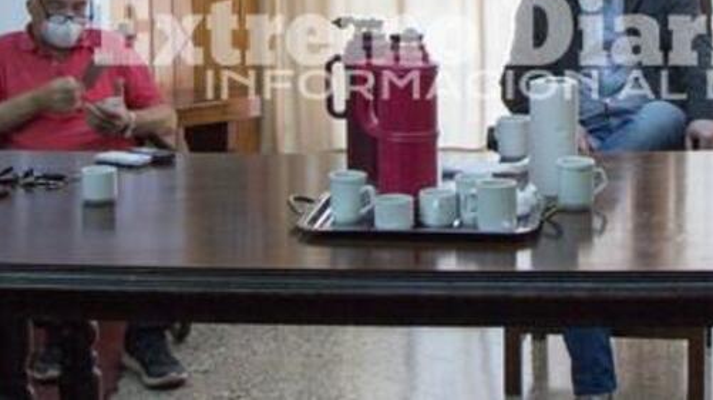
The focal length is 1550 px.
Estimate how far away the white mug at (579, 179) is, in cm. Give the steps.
Edge pixels: (581, 155), (581, 210)
True span: about 8.8 cm
Span in pixels = 210 - 155 = 55 px
Depth = focal length * true span / span in pixels = 1550 * 8.8 / 55 = 248.0 cm
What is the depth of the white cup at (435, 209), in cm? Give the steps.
Edge pixels: (437, 186), (437, 228)
True span: about 6.3 cm
Span in pixels = 228 - 186 = 42 px
Depth = focal length * true span / span in pixels = 1550 * 6.3 / 42 = 232.5 cm
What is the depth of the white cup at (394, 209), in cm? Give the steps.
Edge pixels: (373, 211), (415, 211)
True span: about 6.2 cm
Span in pixels = 415 - 373 = 42 px
Depth = focal length * true span / span in pixels = 1550 * 6.2 / 42 = 228.8 cm
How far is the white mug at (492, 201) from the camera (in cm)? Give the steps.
Edge pixels: (495, 177), (495, 232)
True span: about 8.1 cm
Span in pixels = 232 - 177 = 55 px
Depth = focal length * true span / span in pixels = 1550 * 8.1 / 55 = 228.3 cm
